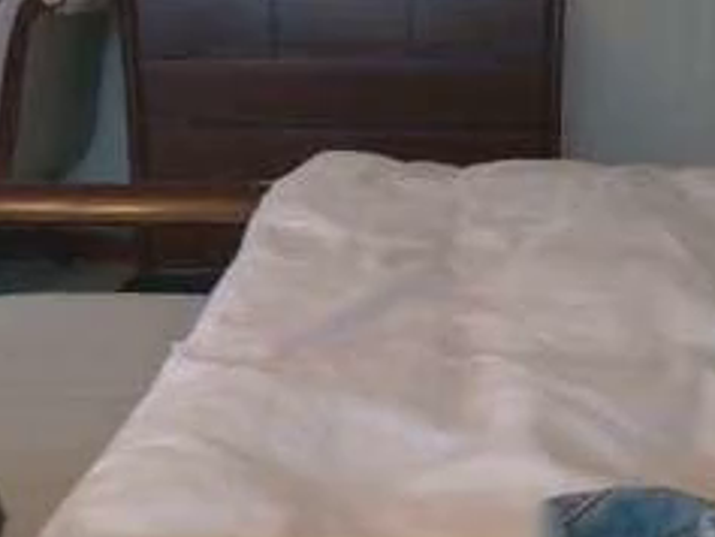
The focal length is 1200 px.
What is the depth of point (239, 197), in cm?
176.6
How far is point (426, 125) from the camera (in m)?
3.204
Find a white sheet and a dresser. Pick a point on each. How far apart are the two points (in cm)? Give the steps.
White sheet: at (429, 351), depth ≈ 89.3 cm
Dresser: at (260, 70), depth ≈ 314.4 cm
Gap across the image ≈ 87.6 cm
Depth gap = 314.4 − 89.3 = 225.1 cm
Distance = √(gap across the image² + depth gap²) = √(87.6² + 225.1²) = 241.5 cm
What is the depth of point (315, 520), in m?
0.630
